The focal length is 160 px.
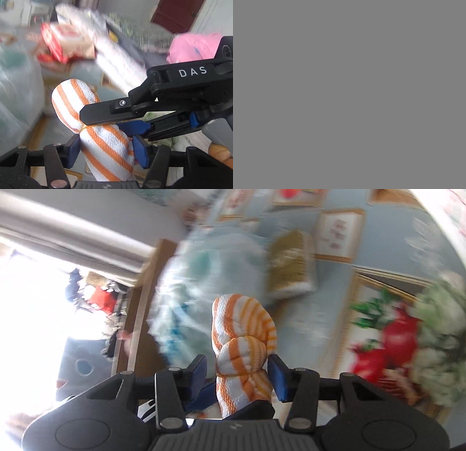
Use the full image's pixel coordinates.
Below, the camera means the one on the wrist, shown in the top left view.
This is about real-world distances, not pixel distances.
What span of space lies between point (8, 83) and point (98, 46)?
30.9 centimetres

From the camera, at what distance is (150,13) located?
7.885 ft

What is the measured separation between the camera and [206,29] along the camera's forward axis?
6.574 ft

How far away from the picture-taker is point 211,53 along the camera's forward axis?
0.598 meters

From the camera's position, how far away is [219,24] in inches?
71.77

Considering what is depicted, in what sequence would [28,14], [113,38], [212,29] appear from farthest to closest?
[212,29]
[28,14]
[113,38]

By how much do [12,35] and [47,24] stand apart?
11.8 cm

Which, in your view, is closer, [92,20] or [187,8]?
[92,20]

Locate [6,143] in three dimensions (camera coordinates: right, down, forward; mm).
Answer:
(-127, 57, 150)

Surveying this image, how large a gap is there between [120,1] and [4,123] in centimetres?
222.6

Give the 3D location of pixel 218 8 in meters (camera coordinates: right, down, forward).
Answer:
(1.493, -1.251, 1.756)

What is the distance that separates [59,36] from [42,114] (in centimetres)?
24.1

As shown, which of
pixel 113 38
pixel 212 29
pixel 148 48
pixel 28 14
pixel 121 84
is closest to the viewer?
pixel 121 84

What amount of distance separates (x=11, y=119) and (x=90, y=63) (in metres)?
0.303

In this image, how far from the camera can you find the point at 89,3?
5.434ft

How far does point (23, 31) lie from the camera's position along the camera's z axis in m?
0.444

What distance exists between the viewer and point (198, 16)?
203.8cm

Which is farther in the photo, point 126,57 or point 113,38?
point 113,38

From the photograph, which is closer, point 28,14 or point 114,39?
point 114,39

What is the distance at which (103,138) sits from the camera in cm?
13.7

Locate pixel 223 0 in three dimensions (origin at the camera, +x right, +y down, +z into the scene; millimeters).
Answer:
(1556, -1360, 1651)

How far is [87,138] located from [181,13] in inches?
104.81

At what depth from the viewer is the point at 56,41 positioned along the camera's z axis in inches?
15.22
